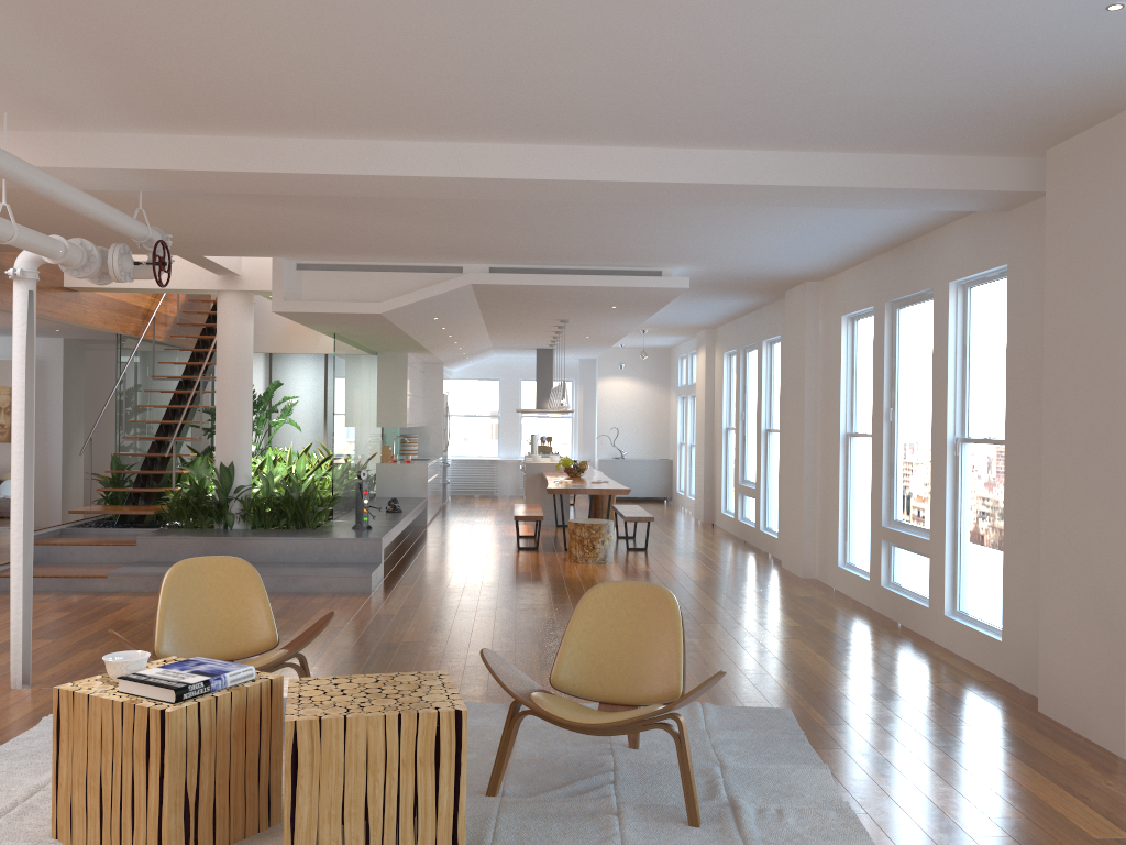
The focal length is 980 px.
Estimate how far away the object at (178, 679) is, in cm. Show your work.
Edges: (130, 694), (245, 664)
Actual span ≈ 39.8 cm
Span in the image = sqrt((245 - 130)^2 + (694 - 664)^2) = 119 px
Depth = focal length * actual span / span in the image = 980 * 39.8 / 119 = 327.8 cm
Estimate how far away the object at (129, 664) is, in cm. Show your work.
Edges: (106, 668), (150, 653)
Actual span ≈ 16.0 cm
Span in the image = sqrt((150 - 106)^2 + (668 - 653)^2) = 46 px
Depth = focal length * actual span / span in the image = 980 * 16.0 / 46 = 340.9 cm
